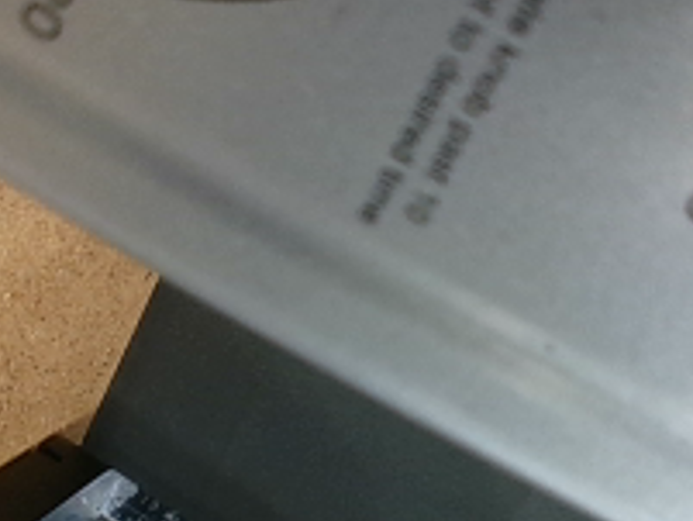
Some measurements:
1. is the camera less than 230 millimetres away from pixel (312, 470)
No
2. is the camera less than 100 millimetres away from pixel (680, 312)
Yes
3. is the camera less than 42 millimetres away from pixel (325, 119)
No
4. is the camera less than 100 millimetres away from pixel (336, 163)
Yes
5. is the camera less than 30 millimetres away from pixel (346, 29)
No
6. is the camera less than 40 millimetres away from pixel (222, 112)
No
